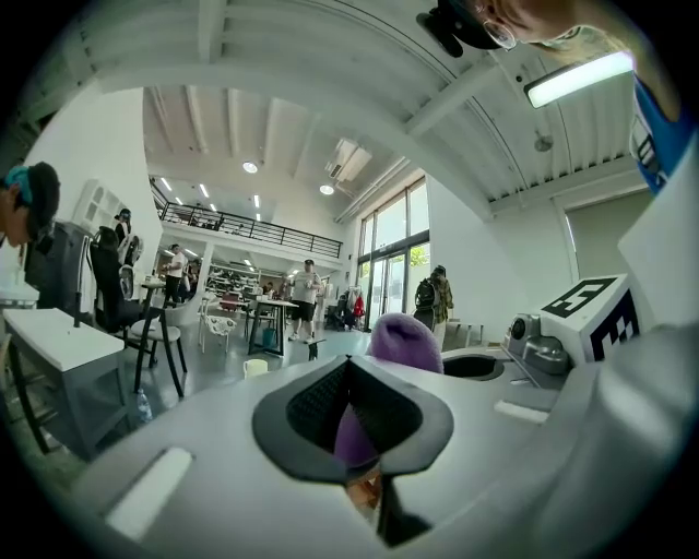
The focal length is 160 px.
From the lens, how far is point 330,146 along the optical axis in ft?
12.459

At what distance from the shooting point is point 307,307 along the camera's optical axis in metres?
2.941

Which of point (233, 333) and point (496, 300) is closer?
point (496, 300)

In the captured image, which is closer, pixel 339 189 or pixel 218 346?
pixel 218 346

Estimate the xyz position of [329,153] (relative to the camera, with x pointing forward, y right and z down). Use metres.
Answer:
(4.023, -0.554, -3.461)

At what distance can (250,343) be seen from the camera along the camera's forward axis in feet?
6.584

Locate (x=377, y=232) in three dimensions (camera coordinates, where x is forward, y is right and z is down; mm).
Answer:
(5592, 990, -1522)

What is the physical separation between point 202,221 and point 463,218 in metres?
7.325

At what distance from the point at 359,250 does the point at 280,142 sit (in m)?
4.390

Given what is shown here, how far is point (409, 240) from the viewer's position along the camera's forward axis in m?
4.139

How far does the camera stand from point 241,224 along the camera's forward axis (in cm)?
491.0

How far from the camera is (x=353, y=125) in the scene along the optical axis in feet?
3.769

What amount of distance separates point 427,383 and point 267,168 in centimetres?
666.9

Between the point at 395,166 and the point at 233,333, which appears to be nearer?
the point at 233,333

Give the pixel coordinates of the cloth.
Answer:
(406, 341)

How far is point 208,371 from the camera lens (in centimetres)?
120.1

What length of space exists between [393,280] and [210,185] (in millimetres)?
6533

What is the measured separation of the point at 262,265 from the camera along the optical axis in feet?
17.550
